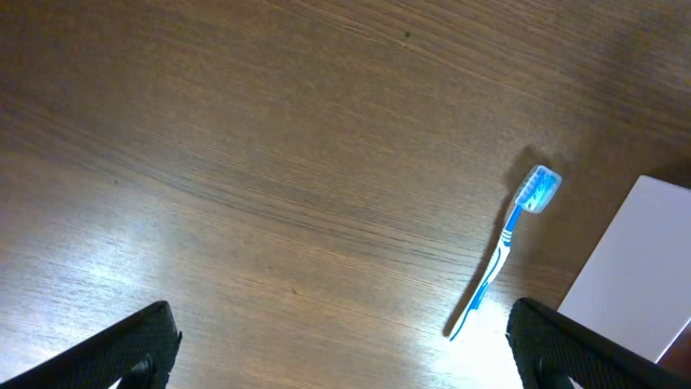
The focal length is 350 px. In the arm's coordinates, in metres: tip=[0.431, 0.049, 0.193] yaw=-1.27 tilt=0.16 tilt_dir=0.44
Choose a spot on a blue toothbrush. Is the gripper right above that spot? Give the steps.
Blue toothbrush: at (538, 188)
Going straight down, the gripper lands at: (351, 163)
Error right in the image ≈ 0.149 m
Error up in the image ≈ -0.015 m
Image right, in the arm's axes = (cos(yaw), sin(yaw)) = (cos(-1.27), sin(-1.27)) = (0.296, -0.955)
Image up, in the arm's axes = (-sin(yaw), cos(yaw)) = (0.955, 0.296)
Move = error right × image right + error up × image up = 0.149 × (0.296, -0.955) + (-0.015) × (0.955, 0.296) = (0.030, -0.147) m
New position = tip + move = (0.431, 0.049) + (0.030, -0.147) = (0.461, -0.098) m
Length of the move = √(0.030² + (-0.147)²) = 0.150 m
Lined up (within 0.02 m)? 0.150 ≥ 0.02, so no
